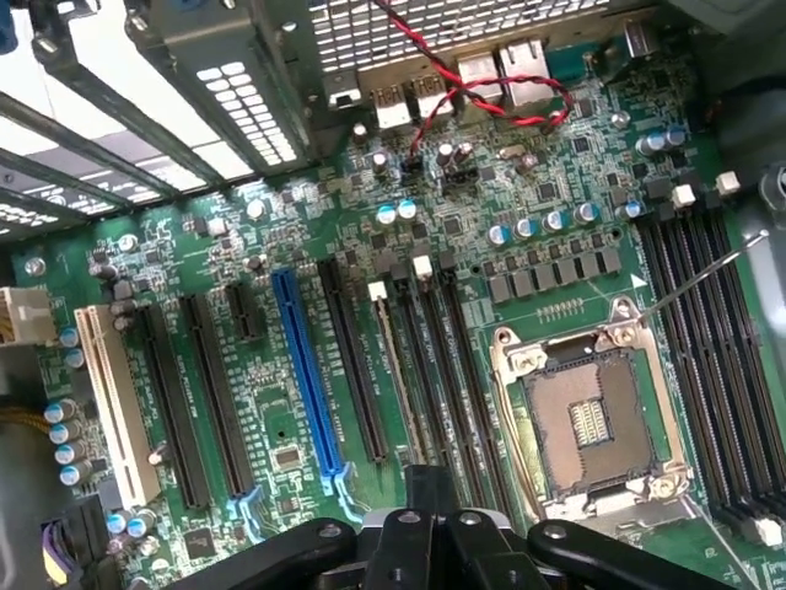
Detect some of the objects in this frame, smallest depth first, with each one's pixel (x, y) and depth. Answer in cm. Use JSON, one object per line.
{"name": "white plastic connector", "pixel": [26, 317], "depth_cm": 19.1}
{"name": "white plastic connector", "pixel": [377, 291], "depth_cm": 19.7}
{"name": "white plastic connector", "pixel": [421, 266], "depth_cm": 19.8}
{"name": "white PCI slot", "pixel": [117, 401], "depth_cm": 19.8}
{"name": "white plastic connector", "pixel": [682, 196], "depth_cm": 20.1}
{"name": "white plastic connector", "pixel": [727, 183], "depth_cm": 20.2}
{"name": "black RAM slot", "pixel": [224, 418], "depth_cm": 20.5}
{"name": "silver capacitor", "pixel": [378, 160], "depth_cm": 20.6}
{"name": "black RAM slot", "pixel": [246, 315], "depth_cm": 20.6}
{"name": "black PCIe slot", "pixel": [353, 354], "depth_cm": 20.6}
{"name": "silver capacitor", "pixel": [445, 151], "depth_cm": 20.6}
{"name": "black PCIe slot", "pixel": [171, 400], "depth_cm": 20.7}
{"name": "blue PCIe slot", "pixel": [308, 377], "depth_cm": 20.8}
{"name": "black PCIe slot", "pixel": [439, 338], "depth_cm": 21.1}
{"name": "black PCIe slot", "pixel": [435, 425], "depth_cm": 21.2}
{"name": "black PCIe slot", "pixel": [485, 432], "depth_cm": 21.2}
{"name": "black PCIe slot", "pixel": [393, 348], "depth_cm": 21.3}
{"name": "black PCIe slot", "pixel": [744, 336], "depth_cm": 21.5}
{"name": "green motherboard", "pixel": [332, 330], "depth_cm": 21.7}

